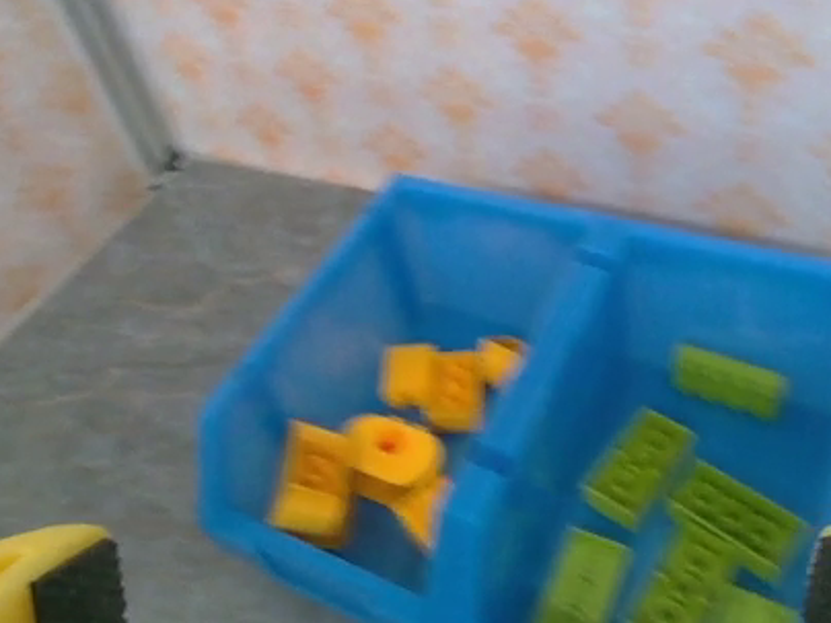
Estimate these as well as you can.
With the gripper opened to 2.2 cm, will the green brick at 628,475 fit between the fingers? No.
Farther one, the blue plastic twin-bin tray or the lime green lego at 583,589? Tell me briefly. That's the blue plastic twin-bin tray.
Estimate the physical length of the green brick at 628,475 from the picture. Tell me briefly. 6.8 cm, roughly.
